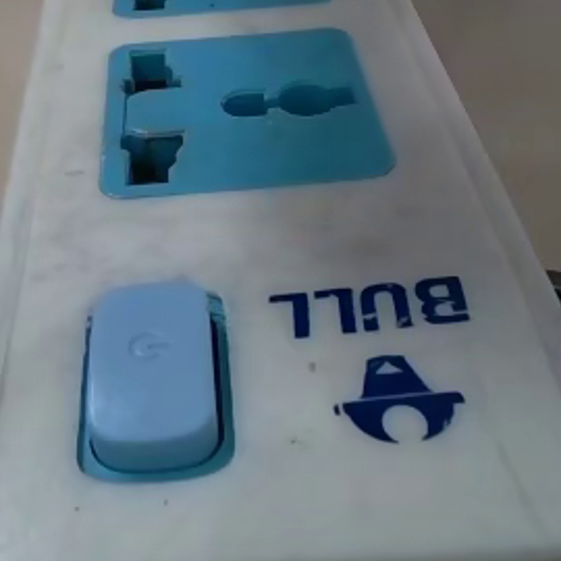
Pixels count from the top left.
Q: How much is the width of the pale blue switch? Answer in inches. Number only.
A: 0.4
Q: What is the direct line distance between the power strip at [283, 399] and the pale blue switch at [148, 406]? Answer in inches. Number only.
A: 0.4
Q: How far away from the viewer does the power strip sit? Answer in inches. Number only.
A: 2.6
